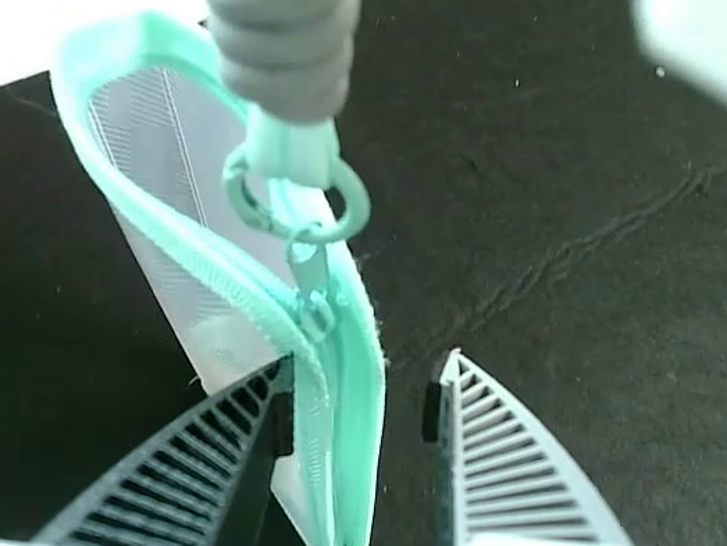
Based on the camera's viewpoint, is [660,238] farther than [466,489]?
Yes

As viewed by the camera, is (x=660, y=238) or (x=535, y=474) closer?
(x=535, y=474)

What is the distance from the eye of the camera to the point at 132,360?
319mm

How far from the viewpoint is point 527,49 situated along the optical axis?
441 mm

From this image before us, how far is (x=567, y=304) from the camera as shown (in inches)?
14.46

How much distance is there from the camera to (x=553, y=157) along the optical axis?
408 mm

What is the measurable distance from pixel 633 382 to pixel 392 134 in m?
0.20

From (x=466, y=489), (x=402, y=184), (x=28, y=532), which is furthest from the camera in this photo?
(x=402, y=184)

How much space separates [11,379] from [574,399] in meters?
0.29

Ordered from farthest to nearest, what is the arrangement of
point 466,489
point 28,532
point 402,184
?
1. point 402,184
2. point 28,532
3. point 466,489

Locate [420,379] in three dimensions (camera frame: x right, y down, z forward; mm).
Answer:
(30, 57, 336)

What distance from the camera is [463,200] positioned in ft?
1.26

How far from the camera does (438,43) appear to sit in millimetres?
431

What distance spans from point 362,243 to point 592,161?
0.537 feet

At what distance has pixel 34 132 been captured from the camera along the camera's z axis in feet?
1.16

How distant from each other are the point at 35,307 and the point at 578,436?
0.29 metres

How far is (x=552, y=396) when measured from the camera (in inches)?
13.55

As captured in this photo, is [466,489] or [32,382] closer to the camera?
[466,489]

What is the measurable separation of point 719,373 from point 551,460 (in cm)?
31.6

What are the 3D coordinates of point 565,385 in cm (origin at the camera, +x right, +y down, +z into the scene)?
(10.9, 6.1, 34.8)

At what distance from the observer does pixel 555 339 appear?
35.8 centimetres

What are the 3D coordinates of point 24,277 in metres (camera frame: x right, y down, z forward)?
(-0.179, 0.002, 0.329)
